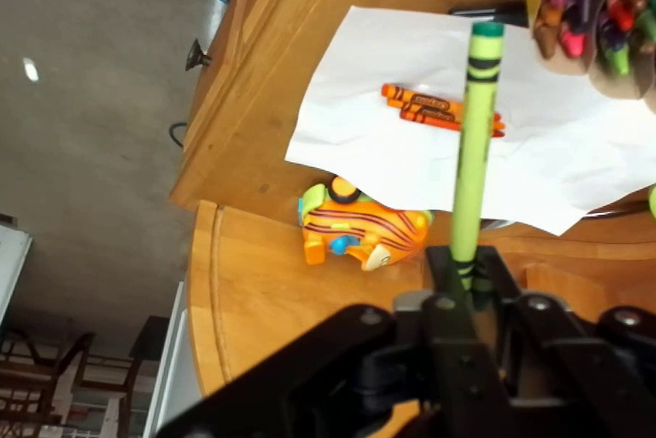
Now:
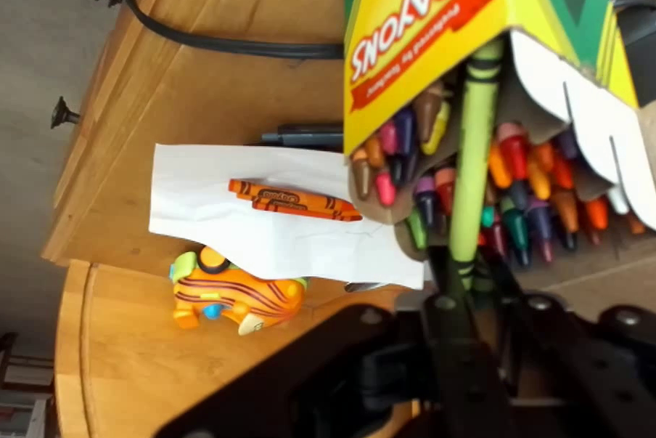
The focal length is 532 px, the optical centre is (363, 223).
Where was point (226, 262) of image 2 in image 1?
[356, 192]
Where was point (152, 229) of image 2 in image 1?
[288, 156]
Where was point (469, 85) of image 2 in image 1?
out of view
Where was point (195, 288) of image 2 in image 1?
[326, 218]
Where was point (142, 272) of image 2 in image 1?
[263, 216]
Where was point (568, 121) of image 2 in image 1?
out of view
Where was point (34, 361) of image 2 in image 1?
[109, 361]
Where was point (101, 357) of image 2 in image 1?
[229, 293]
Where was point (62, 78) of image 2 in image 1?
[151, 72]
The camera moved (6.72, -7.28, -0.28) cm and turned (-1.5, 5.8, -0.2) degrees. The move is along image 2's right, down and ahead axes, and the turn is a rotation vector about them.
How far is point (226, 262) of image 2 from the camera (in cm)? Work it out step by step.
In image 1: (356, 192)
Lens distortion: small
With the camera's turn undone = (356, 192) rotated by (1.5, -5.8, 0.2) degrees = (302, 178)
Shift in y = 178 - 262 = -84 px
Pixels from centre = 178 - 223 = -45 px
Depth = (focal length × move down - pixels from centre × move ahead) / shift = (532 × (-7.28) - (-45) × (-0.28)) / (-84) = (-3872.96 - 12.6) / (-84) = -3885.56 / (-84) = 46.3 cm
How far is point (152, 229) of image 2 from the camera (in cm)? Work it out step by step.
In image 1: (288, 156)
Lens distortion: small
With the camera's turn undone = (288, 156) rotated by (1.5, -5.8, 0.2) degrees = (232, 140)
Shift in y = 140 - 229 = -89 px
Pixels from centre = 140 - 223 = -83 px
Depth = (focal length × move down - pixels from centre × move ahead) / shift = (532 × (-7.28) - (-83) × (-0.28)) / (-89) = (-3872.96 - 23.24) / (-89) = -3896.2 / (-89) = 43.8 cm
